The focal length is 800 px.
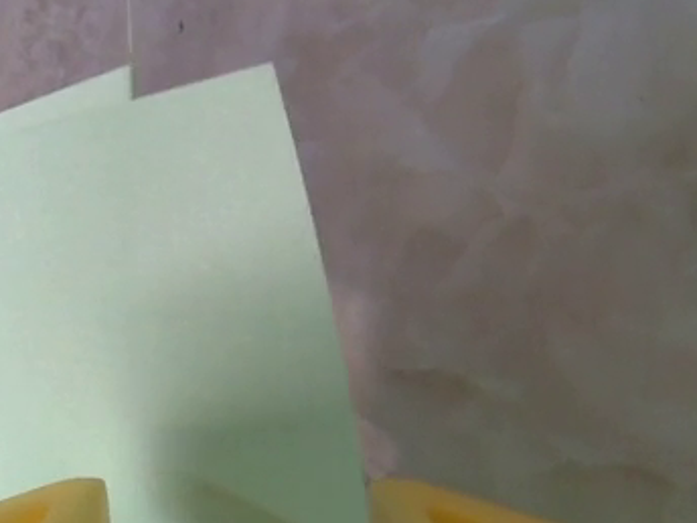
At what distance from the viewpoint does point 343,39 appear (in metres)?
0.182

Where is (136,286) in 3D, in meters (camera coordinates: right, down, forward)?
(-0.023, 0.003, 0.086)

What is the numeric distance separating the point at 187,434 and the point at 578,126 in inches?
2.98

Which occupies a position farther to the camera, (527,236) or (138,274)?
(527,236)

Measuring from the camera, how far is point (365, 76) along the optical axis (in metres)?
0.173

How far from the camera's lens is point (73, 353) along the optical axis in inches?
3.71

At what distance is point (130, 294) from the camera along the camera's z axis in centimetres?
8.7

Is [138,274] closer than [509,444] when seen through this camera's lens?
Yes

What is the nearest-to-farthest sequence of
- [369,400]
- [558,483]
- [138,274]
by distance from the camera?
1. [138,274]
2. [558,483]
3. [369,400]

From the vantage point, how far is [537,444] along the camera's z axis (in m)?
0.127

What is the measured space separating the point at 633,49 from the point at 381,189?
58 mm

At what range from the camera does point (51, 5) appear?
16.78 inches

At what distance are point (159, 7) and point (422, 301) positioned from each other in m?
0.185

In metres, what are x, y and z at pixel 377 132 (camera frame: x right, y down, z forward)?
(0.006, -0.027, 0.167)

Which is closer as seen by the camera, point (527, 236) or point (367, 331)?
point (527, 236)

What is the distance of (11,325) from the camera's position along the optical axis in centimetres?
9.8

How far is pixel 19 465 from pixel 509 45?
0.339 feet

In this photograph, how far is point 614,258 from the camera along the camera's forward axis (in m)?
0.119

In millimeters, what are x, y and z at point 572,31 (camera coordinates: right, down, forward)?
(35, -36, 129)

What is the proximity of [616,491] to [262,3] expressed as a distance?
0.509 feet

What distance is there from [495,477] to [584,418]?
0.020 m

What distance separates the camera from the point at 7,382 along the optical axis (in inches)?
4.02

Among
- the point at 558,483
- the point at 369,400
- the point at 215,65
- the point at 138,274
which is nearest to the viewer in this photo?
the point at 138,274
